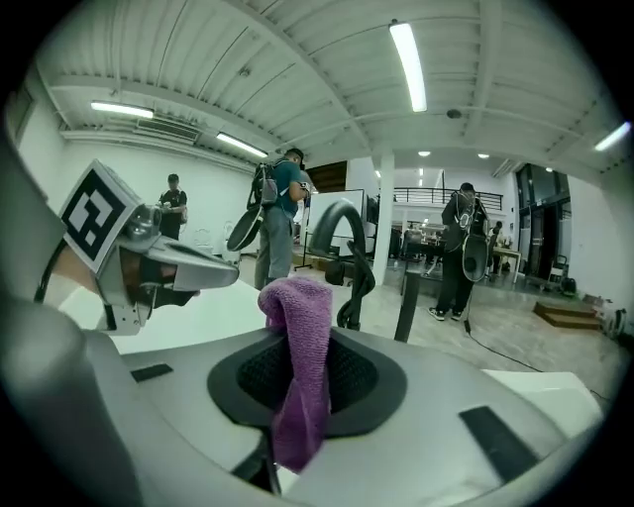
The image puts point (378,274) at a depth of 2.6 meters.
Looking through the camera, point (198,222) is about 3.1 meters away.
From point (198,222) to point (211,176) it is 1.2 meters.
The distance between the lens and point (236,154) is 3.4 meters.
